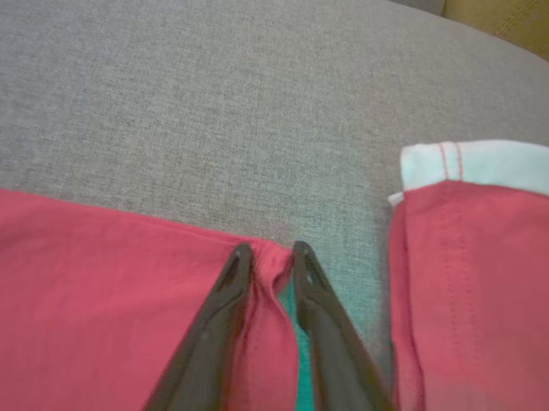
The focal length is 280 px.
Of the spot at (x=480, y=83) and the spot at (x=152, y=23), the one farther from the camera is the spot at (x=480, y=83).
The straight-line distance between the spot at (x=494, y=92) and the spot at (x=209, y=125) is 18.5 cm.
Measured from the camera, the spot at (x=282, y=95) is 14.9 cm away.
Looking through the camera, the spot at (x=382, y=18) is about 19.7 cm away.
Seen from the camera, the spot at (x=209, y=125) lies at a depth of 13.1 cm.
